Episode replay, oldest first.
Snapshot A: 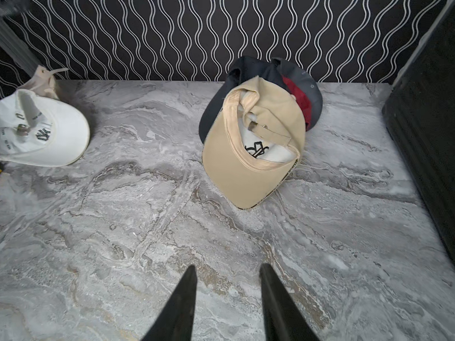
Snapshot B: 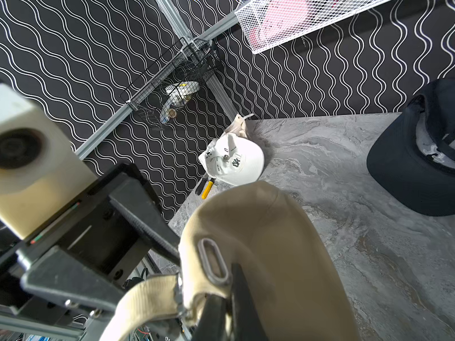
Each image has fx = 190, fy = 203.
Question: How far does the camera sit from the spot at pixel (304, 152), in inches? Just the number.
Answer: 24.5

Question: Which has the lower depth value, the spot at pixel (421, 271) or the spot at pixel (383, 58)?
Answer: spot at pixel (421, 271)

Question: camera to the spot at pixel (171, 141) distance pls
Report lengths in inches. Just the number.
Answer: 32.7

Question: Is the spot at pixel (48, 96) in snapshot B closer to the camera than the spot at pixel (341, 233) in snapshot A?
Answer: nope

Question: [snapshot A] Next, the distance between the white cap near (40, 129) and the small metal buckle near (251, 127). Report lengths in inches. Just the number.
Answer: 22.6

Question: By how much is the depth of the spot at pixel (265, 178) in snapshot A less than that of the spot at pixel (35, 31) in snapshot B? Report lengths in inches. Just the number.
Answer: 6.5

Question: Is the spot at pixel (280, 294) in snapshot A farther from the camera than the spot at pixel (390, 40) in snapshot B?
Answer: nope

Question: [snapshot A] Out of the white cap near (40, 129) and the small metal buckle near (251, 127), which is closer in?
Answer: small metal buckle

